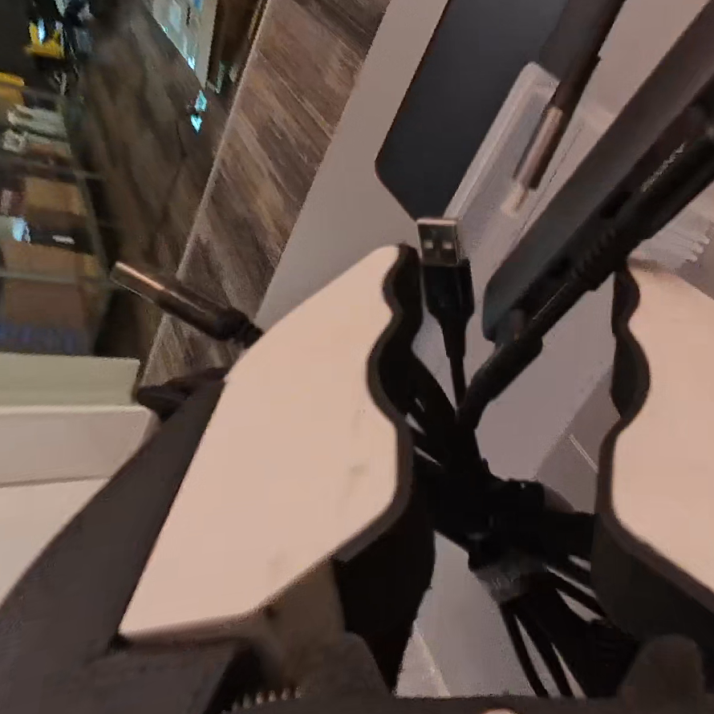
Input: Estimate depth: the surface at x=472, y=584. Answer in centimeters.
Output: 30.6
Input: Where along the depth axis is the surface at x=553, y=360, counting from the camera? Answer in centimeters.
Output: 27.1
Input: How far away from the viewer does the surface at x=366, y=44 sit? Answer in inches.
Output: 73.1
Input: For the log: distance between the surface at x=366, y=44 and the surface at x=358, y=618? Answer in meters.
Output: 2.018
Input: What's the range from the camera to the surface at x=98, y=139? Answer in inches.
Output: 190.2
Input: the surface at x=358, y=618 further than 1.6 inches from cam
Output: Yep.
